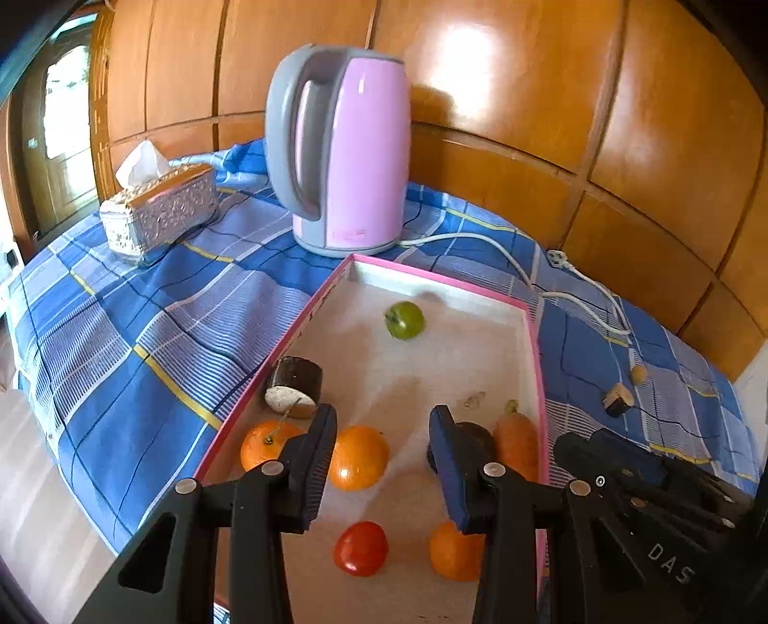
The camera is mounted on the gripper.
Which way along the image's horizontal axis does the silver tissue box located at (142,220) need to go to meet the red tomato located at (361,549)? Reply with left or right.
right

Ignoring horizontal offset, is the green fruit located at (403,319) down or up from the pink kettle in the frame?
down

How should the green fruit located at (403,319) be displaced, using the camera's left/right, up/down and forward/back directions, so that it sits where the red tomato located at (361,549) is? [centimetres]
2.8 left / 11.4 down / 12.3 back

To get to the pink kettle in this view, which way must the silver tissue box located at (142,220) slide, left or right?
right

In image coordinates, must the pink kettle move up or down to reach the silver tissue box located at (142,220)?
down

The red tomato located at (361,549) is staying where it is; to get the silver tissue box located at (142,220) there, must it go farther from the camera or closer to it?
closer

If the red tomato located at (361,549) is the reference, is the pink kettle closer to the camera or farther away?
farther

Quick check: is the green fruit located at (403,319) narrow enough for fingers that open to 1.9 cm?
No.

